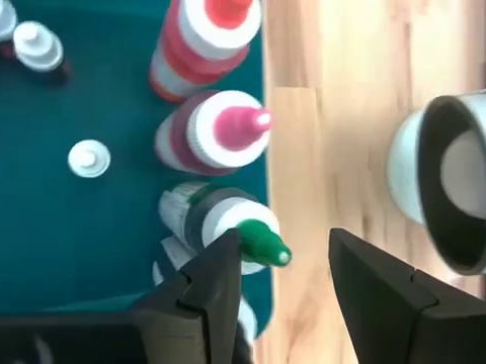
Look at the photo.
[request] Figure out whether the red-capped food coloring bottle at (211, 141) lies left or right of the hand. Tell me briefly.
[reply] Looks like left.
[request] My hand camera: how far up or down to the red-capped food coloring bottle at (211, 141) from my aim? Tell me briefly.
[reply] 1.1 inches up relative to the gripper axis.
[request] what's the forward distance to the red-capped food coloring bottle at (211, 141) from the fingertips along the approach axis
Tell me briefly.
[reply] 0.7 inches.
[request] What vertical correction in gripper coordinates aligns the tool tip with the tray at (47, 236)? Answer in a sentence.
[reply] The gripper should go 1.5 inches down.
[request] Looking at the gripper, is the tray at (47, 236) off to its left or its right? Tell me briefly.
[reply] Left, judging by the image.
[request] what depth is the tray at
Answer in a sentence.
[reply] It's about 7.3 inches away.
